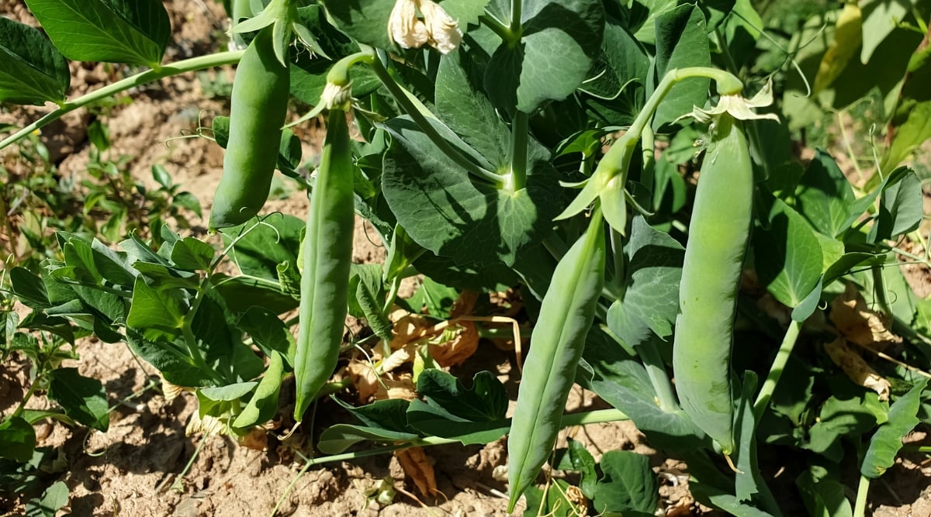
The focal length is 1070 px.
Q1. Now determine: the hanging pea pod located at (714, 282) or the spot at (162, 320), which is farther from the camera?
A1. spot at (162, 320)

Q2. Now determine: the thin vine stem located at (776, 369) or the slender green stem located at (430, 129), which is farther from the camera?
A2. thin vine stem

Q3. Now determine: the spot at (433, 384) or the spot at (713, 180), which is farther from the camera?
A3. spot at (433, 384)

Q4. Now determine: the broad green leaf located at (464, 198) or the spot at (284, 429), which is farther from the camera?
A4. spot at (284, 429)

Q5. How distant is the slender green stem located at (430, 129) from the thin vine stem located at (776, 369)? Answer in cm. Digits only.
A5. 13.8

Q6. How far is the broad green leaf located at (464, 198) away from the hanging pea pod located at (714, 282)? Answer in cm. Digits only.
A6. 7.5

